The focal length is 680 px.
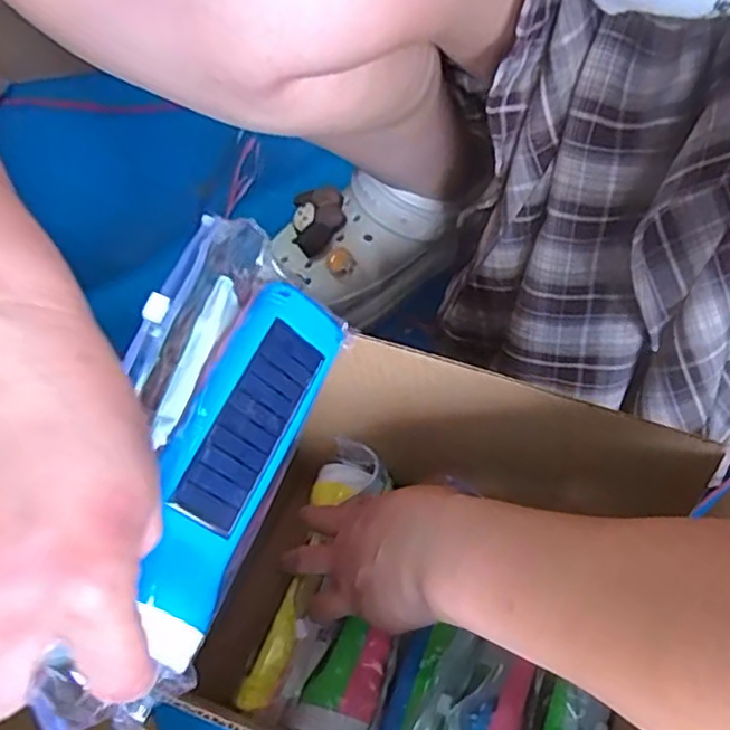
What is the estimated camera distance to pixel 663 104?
0.33 meters

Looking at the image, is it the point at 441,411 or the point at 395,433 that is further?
the point at 395,433

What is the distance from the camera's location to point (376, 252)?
555 millimetres

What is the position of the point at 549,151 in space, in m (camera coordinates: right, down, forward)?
(0.097, -0.106, 0.360)

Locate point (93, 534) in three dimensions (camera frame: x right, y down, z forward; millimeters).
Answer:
(-72, 48, 193)

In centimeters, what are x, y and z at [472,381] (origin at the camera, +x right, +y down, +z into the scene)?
(5.3, 1.0, 32.1)

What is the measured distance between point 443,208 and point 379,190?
0.05 metres

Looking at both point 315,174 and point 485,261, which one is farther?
point 315,174

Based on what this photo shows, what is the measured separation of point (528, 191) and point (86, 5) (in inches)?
8.53

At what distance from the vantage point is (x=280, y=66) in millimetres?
259

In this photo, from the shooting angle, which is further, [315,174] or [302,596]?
[315,174]

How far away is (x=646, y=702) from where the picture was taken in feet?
0.60

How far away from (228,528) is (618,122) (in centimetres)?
25.9

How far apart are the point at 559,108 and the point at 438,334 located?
0.20m

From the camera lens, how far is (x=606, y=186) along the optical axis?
0.34 metres

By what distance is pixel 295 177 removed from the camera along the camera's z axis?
72.7 cm

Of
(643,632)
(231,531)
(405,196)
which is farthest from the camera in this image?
(405,196)

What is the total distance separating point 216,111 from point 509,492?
24.0 cm

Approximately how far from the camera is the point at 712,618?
0.17m

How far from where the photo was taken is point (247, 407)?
0.29 m

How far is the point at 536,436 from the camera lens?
33.1 centimetres

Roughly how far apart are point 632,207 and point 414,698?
0.29m

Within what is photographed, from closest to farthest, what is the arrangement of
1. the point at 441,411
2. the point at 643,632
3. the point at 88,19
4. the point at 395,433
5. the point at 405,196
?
the point at 643,632
the point at 88,19
the point at 441,411
the point at 395,433
the point at 405,196
